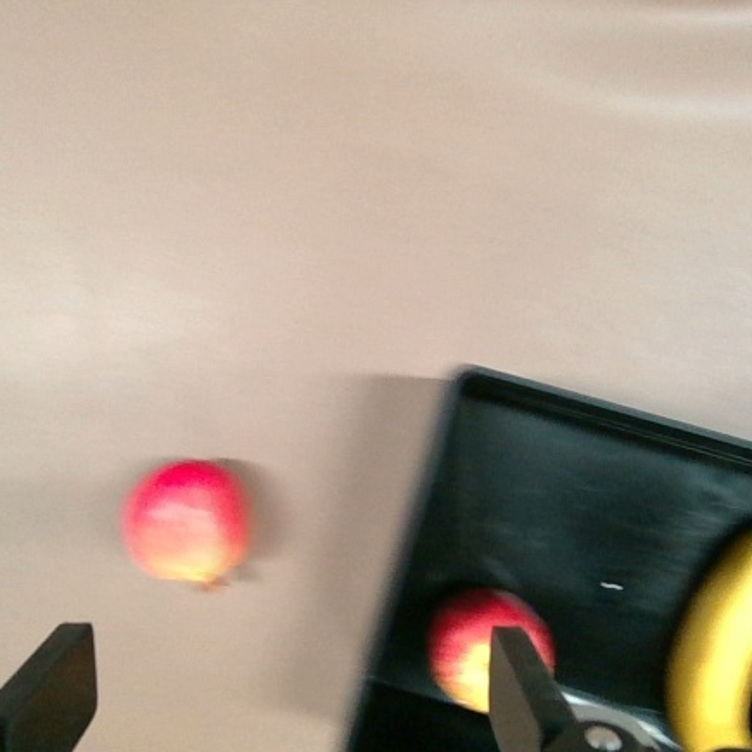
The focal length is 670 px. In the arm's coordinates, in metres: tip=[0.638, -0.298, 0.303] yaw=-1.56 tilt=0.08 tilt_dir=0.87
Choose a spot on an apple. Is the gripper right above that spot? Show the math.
Apple: pixel (184, 519)
Spot straight below the gripper: (347, 480)
Offset right in the image ≈ -0.096 m
Offset up in the image ≈ -0.013 m
Image right, in the arm's axes = (cos(yaw), sin(yaw)) = (cos(-1.56), sin(-1.56)) = (0.011, -1.000)
Image up, in the arm's axes = (-sin(yaw), cos(yaw)) = (1.000, 0.011)
Move = offset right × image right + offset up × image up = -0.096 × (0.011, -1.000) + (-0.013) × (1.000, 0.011) = (-0.014, 0.096) m
Goal = tip + move = (0.638, -0.298) + (-0.014, 0.096) = (0.624, -0.202) m
Length of the move = √((-0.014)² + 0.096²) = 0.097 m
Lined up (within 0.02 m)? 0.097 ≥ 0.02, so no
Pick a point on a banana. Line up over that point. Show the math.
Banana: pixel (737, 611)
Spot straight below the gripper: (347, 480)
Offset right in the image ≈ 0.248 m
Offset up in the image ≈ -0.080 m
Image right, in the arm's axes = (cos(yaw), sin(yaw)) = (cos(-1.56), sin(-1.56)) = (0.011, -1.000)
Image up, in the arm's axes = (-sin(yaw), cos(yaw)) = (1.000, 0.011)
Move = offset right × image right + offset up × image up = 0.248 × (0.011, -1.000) + (-0.080) × (1.000, 0.011) = (-0.077, -0.249) m
Goal = tip + move = (0.638, -0.298) + (-0.077, -0.249) = (0.561, -0.547) m
Length of the move = √((-0.077)² + (-0.249)²) = 0.261 m
Already lined up (within 0.02 m)? 0.261 ≥ 0.02, so no
